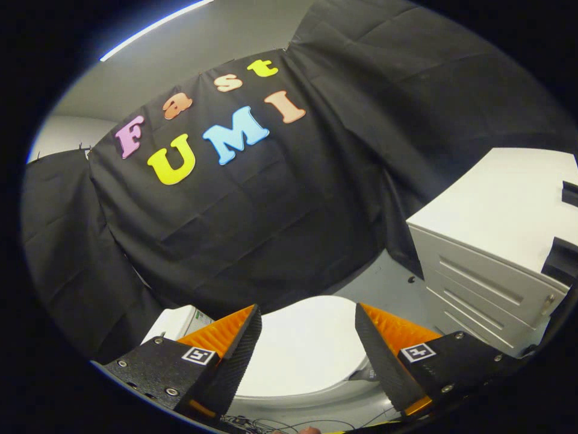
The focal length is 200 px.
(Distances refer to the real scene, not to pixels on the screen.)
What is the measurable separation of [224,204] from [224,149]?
384 millimetres

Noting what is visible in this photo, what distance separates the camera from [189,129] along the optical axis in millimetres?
1068

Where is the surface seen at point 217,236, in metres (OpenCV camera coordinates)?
(-0.419, 0.126, 1.097)

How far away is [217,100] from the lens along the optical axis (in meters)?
1.065

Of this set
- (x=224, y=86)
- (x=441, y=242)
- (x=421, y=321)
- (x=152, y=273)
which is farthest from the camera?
(x=224, y=86)

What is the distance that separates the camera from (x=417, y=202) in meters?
0.891

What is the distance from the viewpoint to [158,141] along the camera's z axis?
1047 mm

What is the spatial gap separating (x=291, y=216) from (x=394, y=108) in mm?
863

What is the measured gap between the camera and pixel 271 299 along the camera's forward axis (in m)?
1.140

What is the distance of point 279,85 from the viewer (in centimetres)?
109.1

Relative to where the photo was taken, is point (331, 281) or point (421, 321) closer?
point (421, 321)

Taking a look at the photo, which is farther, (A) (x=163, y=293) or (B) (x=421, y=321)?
(A) (x=163, y=293)

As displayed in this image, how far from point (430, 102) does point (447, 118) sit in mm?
100

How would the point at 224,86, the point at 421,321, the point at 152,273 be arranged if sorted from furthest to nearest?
the point at 224,86 > the point at 152,273 > the point at 421,321

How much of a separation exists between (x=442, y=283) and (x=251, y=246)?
974mm

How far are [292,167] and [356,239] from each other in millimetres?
655

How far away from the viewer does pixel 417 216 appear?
0.341m

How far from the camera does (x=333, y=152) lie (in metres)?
1.127

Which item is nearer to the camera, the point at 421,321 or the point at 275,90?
the point at 421,321

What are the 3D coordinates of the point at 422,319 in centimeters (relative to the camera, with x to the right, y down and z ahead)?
(56.9, 51.2, 59.7)

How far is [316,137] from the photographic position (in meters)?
1.101

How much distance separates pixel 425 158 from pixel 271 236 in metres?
0.935

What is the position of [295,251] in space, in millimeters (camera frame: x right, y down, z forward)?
(35, 233, 1142)
